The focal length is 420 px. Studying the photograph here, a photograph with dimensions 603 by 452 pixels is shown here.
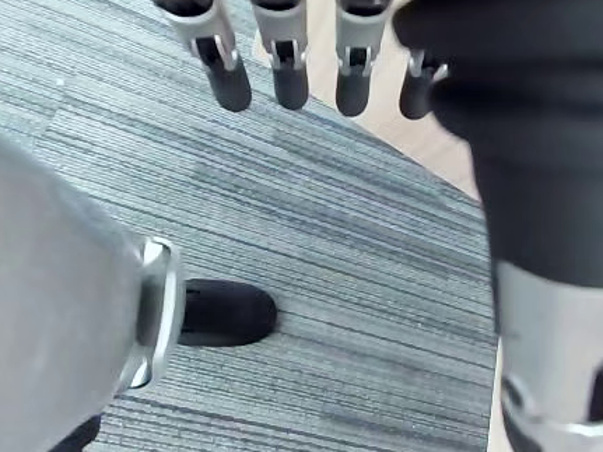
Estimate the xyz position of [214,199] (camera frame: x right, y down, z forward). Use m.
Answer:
(-0.099, -0.032, 0.502)

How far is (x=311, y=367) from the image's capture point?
19.26 inches

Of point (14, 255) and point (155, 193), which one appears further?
point (155, 193)

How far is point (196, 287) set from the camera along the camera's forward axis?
0.456 metres

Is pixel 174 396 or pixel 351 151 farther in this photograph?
pixel 351 151

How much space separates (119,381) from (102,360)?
2.7 cm

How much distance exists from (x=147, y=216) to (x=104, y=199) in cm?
4.7

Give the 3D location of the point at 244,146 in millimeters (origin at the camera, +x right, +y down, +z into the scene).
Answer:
(-70, -99, 523)

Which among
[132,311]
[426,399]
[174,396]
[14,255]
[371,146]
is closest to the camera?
[14,255]

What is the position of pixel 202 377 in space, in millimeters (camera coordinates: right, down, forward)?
(-101, 156, 464)

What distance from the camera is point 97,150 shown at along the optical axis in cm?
48.6

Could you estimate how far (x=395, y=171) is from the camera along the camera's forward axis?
1.851 feet

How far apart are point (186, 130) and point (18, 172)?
0.416m

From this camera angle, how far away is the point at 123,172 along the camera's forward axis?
487 mm

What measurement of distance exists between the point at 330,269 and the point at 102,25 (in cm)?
39.9

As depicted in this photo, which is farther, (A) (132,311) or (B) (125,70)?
(B) (125,70)

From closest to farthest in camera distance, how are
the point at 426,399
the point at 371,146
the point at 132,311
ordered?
the point at 132,311, the point at 426,399, the point at 371,146

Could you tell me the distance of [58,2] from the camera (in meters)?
0.517

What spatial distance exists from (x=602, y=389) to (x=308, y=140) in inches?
20.07

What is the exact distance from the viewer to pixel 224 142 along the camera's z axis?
0.519 m

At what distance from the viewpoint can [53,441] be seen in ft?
0.453

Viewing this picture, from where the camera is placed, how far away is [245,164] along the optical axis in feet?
1.702

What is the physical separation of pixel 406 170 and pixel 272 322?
0.269 metres
